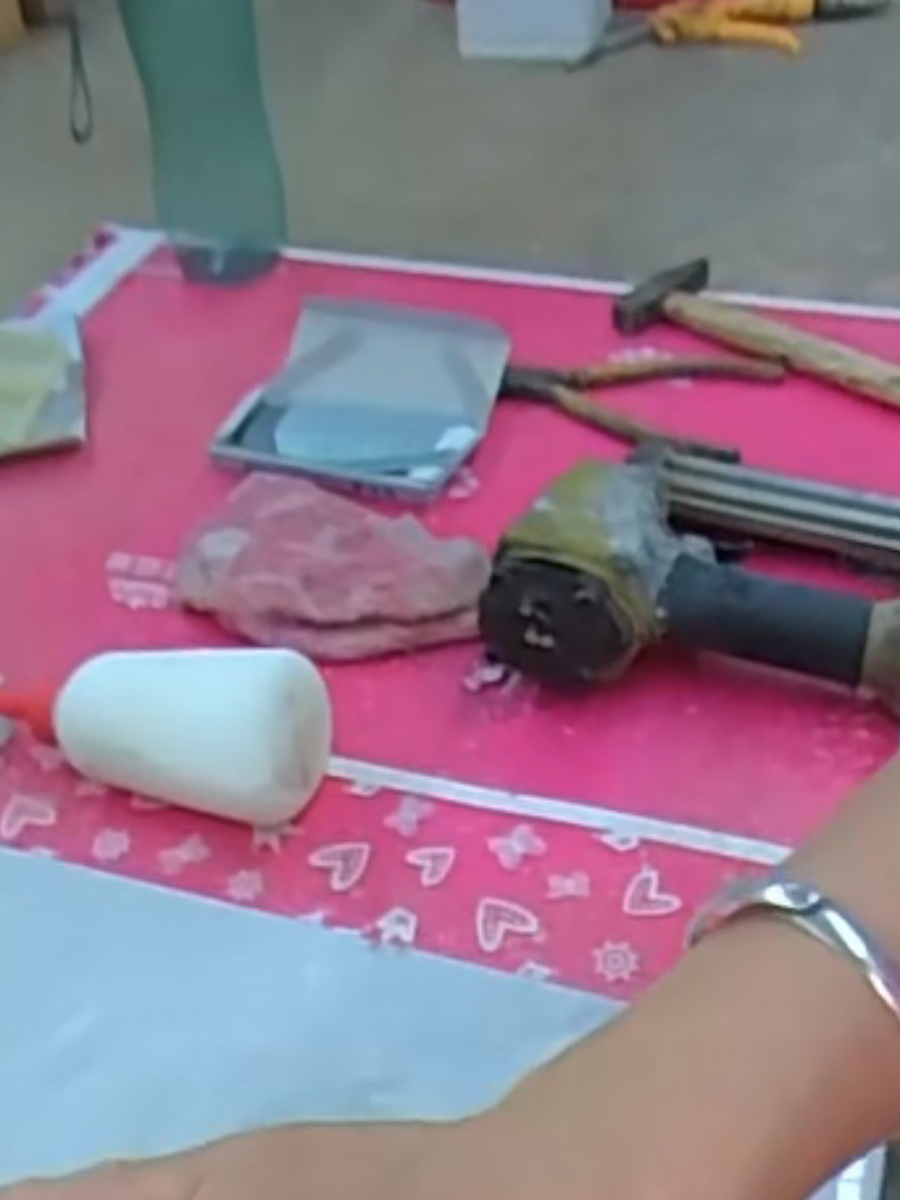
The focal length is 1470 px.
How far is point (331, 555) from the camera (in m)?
0.66
